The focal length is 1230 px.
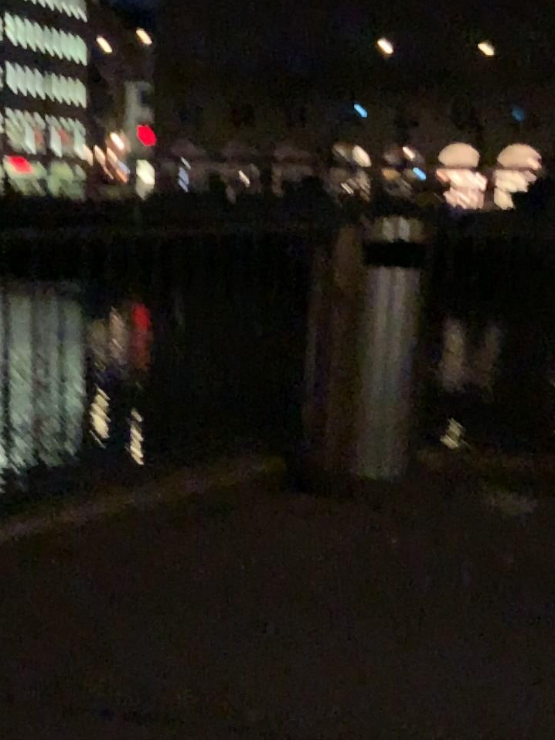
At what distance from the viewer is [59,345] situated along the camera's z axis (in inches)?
175

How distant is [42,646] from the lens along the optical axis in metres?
3.49

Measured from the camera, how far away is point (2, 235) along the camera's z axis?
13.6 feet

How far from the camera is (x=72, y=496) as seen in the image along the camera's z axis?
4637mm

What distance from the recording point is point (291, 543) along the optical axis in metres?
4.54

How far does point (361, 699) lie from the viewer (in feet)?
10.4

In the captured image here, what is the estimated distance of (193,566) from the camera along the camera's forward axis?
4.23m

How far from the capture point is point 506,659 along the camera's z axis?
3518mm

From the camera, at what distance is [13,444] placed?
14.2 ft
